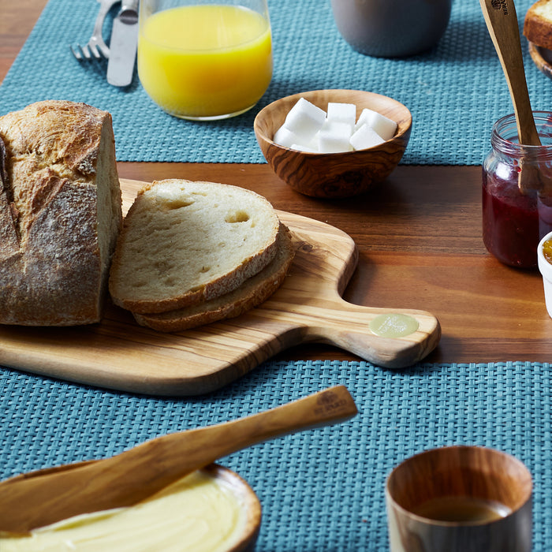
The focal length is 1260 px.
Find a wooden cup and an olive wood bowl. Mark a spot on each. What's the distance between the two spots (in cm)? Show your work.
Wooden cup: at (461, 489), depth ≈ 59.8 cm
Olive wood bowl: at (333, 164), depth ≈ 86.0 cm
Offset in the image plane ≈ 18.3 cm
Depth offset = 86.0 - 59.8 = 26.2 cm
Distance = √(offset in the image plane² + depth offset²) = √(18.3² + 26.2²) = 32.0 cm
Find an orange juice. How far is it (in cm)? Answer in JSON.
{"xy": [204, 59], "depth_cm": 96.7}
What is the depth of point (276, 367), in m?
0.749
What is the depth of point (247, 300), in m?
0.772
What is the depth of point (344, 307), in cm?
77.3
